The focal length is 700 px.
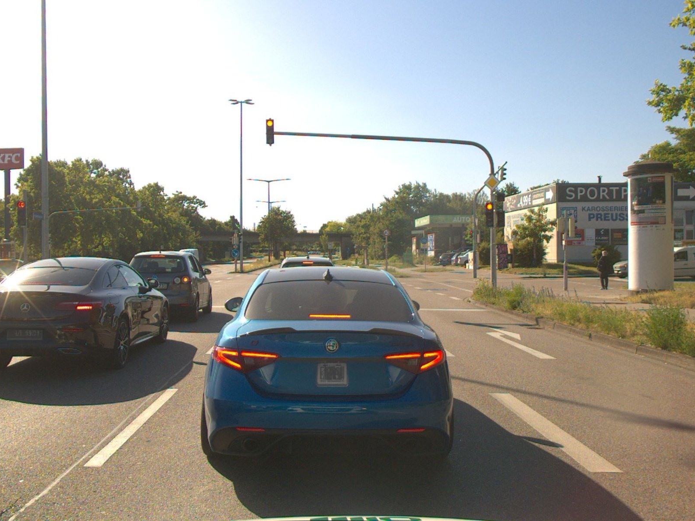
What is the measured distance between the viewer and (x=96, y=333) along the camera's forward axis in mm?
8544

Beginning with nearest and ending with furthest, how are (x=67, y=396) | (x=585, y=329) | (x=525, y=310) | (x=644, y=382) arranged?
1. (x=67, y=396)
2. (x=644, y=382)
3. (x=585, y=329)
4. (x=525, y=310)

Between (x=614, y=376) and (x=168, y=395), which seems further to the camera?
(x=614, y=376)

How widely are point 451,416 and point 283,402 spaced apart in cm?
110

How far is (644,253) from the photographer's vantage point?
75.0ft

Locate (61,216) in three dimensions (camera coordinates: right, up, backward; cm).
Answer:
(-2892, 426, -7024)

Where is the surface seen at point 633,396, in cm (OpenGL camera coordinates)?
(324, -147, -805)

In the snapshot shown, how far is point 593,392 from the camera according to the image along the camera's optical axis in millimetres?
8325

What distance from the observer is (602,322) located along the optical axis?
14.1 m

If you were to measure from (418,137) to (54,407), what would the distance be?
63.5ft

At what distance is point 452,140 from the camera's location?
2490 cm

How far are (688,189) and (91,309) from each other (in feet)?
187

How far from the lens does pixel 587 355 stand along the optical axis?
11556 millimetres

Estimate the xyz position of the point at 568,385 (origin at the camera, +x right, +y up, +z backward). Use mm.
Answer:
(2738, -1481, -8774)

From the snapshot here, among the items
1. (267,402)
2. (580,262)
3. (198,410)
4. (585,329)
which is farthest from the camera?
(580,262)

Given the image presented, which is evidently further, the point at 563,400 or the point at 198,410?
the point at 563,400

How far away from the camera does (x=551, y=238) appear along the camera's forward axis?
57.3m

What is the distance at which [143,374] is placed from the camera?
903 cm

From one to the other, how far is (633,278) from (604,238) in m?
34.9

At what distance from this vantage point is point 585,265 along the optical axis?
5403cm

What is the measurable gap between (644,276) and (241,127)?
4390 centimetres

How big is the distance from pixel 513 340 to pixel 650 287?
448 inches

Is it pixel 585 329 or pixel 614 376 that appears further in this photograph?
pixel 585 329
